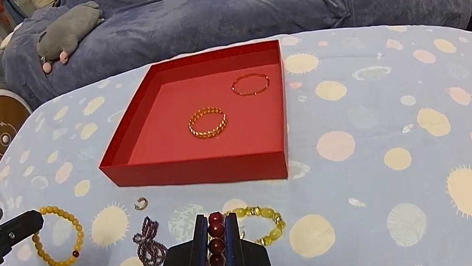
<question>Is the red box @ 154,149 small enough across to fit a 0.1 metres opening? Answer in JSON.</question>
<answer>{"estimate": false}</answer>
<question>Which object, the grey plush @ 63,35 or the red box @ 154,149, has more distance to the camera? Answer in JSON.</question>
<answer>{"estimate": "grey plush"}</answer>
